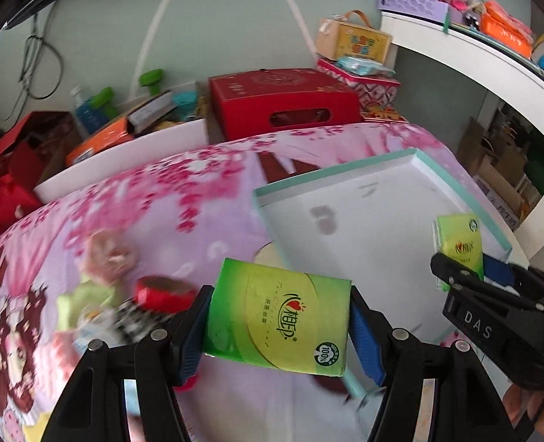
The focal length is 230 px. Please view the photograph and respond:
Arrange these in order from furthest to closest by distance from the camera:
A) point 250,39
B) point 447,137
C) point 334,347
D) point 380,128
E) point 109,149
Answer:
point 447,137 → point 250,39 → point 380,128 → point 109,149 → point 334,347

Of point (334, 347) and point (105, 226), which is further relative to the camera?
point (105, 226)

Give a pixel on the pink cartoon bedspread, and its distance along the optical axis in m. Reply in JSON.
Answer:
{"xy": [203, 183], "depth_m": 0.308}

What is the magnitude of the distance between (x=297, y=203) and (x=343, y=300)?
0.193 metres

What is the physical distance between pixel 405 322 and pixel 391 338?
15.2 centimetres

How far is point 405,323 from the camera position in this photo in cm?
17.9

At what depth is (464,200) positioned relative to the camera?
262mm

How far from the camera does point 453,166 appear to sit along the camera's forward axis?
0.346 metres

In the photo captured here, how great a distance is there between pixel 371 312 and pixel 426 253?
198 millimetres

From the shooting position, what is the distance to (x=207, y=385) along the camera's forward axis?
0.152 metres

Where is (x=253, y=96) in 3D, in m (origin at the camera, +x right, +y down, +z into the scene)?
(-0.039, -0.255, 0.421)

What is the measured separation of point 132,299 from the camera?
0.162m

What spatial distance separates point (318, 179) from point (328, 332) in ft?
0.741

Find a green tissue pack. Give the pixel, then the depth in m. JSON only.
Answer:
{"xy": [278, 319], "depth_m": 0.091}

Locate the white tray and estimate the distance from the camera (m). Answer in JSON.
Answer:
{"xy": [390, 183], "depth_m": 0.303}

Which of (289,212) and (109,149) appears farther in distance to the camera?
(109,149)

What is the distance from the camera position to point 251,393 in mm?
149

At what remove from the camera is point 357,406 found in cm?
13.6

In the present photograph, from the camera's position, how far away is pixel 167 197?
11.55 inches

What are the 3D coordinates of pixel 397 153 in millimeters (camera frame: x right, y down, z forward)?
(199, -110, 316)
